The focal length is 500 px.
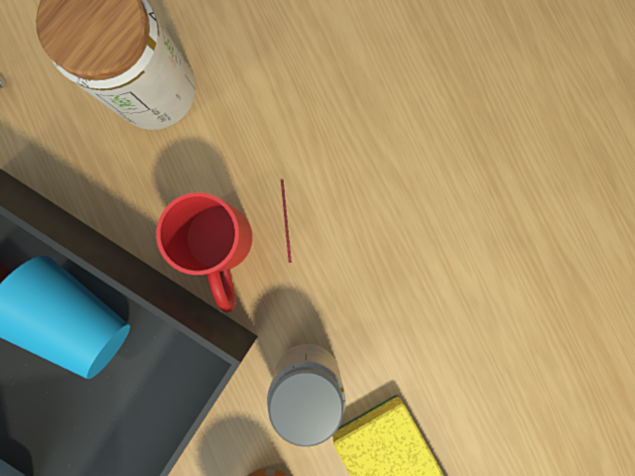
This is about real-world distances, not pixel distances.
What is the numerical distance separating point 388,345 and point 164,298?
217 mm

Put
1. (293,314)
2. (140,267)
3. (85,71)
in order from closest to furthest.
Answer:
(85,71)
(140,267)
(293,314)

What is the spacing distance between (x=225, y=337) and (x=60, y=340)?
137 millimetres

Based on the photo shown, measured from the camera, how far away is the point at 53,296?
1.371 ft

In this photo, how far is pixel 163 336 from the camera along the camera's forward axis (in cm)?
48.3

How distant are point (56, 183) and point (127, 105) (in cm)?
14.0

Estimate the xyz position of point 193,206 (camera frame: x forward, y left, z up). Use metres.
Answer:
(0.446, 0.110, 0.028)

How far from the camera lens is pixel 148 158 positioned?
0.492 meters

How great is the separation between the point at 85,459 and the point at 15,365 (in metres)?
0.113

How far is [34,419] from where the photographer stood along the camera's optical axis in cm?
47.9

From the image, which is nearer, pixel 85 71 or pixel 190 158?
pixel 85 71

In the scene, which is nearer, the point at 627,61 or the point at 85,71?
the point at 85,71

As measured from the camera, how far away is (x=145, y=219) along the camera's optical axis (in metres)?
0.489

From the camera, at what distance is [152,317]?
0.483 meters

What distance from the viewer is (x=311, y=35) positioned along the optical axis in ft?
1.633

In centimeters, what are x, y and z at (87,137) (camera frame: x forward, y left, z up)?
(49.2, 22.5, 9.9)

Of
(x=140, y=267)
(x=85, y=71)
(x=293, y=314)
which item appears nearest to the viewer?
(x=85, y=71)

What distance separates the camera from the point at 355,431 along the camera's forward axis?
1.486ft

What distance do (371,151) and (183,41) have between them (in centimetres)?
21.6

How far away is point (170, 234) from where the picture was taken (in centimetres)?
42.5

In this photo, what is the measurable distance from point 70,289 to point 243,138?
8.21 inches

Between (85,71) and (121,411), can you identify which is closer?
(85,71)

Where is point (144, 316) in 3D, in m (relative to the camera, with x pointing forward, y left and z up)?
(0.483, 0.167, -0.076)
